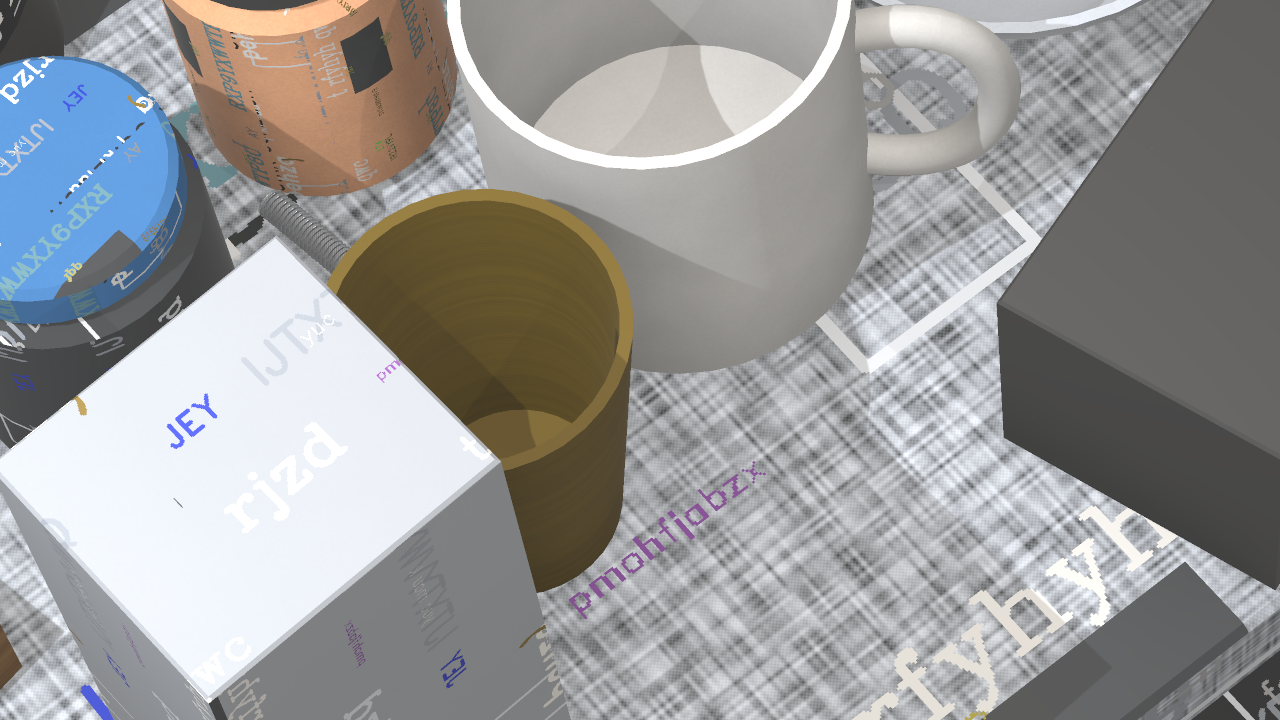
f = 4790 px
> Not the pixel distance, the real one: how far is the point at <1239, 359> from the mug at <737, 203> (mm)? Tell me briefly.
I get 118 mm.
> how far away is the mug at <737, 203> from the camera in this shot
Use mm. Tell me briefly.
Estimated at 1079 mm.
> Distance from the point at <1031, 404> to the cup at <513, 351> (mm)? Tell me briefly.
Close to 122 mm.
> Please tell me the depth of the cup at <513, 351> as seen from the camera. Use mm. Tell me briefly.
1122 mm from the camera.
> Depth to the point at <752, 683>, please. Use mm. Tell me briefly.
Approximately 1110 mm.
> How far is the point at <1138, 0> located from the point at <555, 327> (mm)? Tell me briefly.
~162 mm
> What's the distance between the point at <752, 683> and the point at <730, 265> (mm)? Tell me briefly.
About 97 mm apart.
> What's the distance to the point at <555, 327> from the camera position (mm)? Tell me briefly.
Somewhere near 1107 mm.
